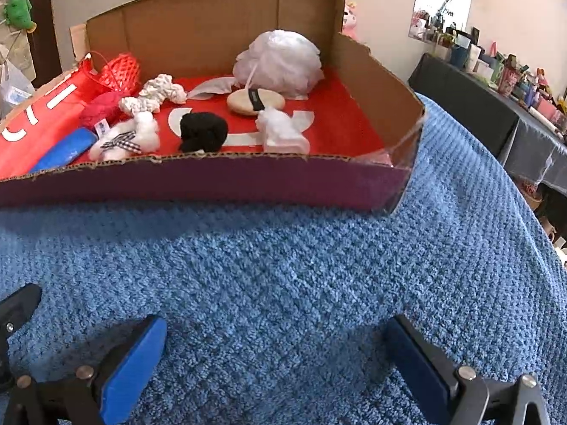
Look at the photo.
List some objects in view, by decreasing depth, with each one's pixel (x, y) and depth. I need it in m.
red mesh basket: [121, 74]; 0.229 m
round beige powder puff: [239, 102]; 0.202 m
blue cylindrical object: [67, 150]; 0.160 m
white cloth: [280, 134]; 0.157 m
black scrunchie: [207, 132]; 0.146 m

